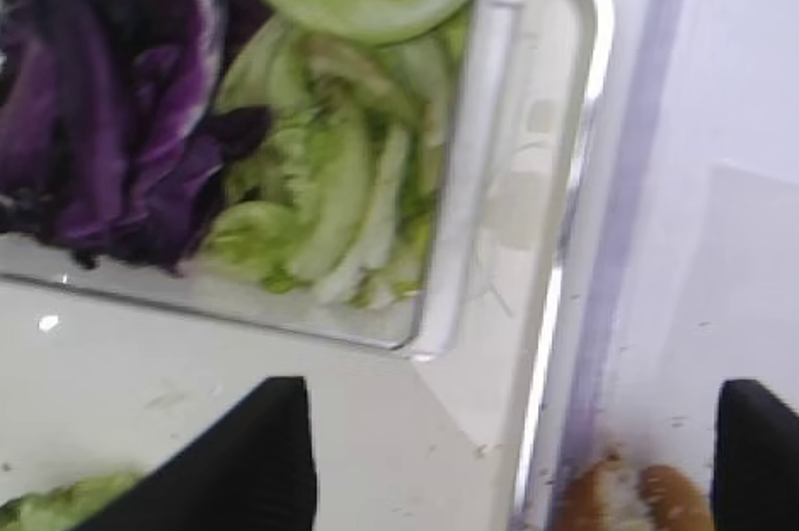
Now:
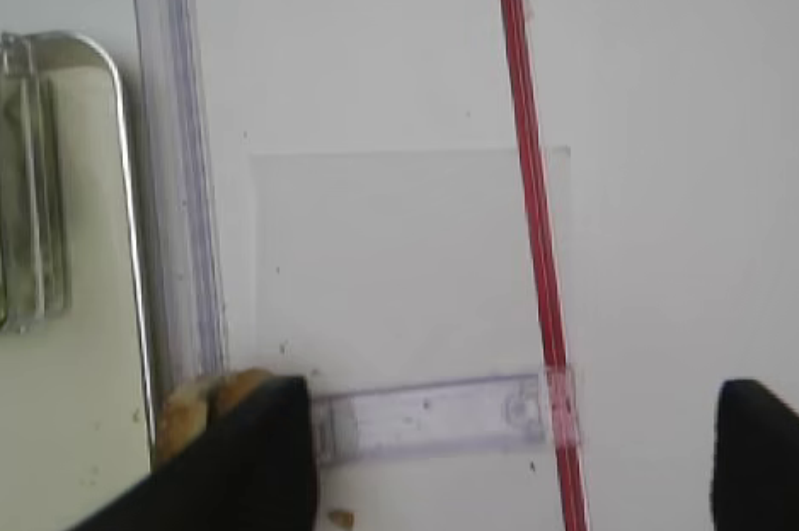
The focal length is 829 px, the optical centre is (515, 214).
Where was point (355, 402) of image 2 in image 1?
hidden
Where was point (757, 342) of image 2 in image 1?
out of view
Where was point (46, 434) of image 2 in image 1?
[368, 428]
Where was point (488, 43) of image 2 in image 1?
out of view
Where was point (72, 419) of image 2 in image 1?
[403, 421]
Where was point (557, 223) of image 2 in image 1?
out of view
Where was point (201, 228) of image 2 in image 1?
[623, 242]
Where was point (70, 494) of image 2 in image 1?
[380, 505]
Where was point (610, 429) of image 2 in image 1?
out of view
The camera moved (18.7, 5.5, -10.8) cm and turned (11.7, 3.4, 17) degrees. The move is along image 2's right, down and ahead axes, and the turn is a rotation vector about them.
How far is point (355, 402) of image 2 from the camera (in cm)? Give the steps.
In image 1: hidden, so can't triangulate
Depth ≈ 40.0 cm
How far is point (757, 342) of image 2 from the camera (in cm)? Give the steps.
In image 1: out of view, so can't triangulate
Depth ≈ 39.5 cm
